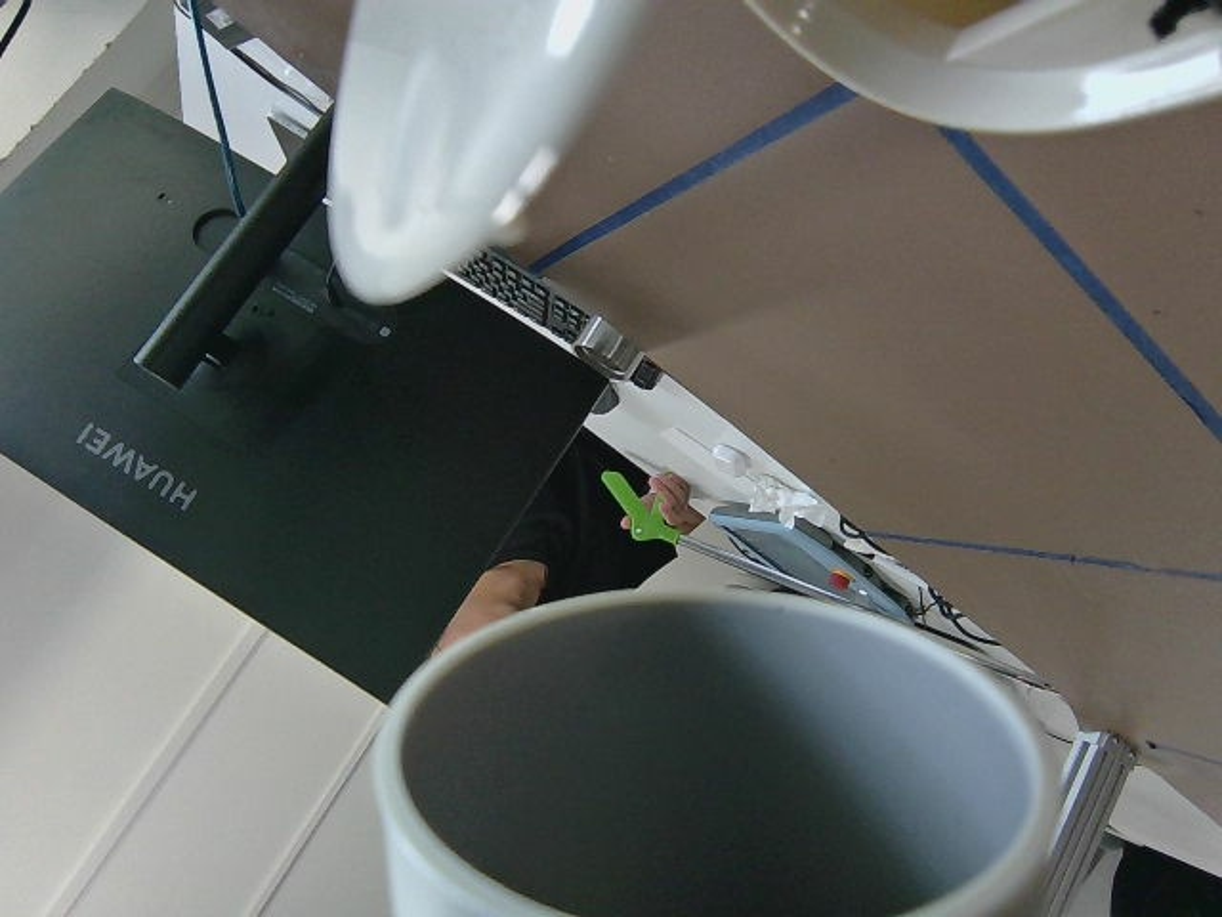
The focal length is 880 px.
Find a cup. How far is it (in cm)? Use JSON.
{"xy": [617, 753], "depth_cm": 14.5}
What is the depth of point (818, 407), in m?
0.65
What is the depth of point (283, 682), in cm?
243.5
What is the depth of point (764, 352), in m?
0.62
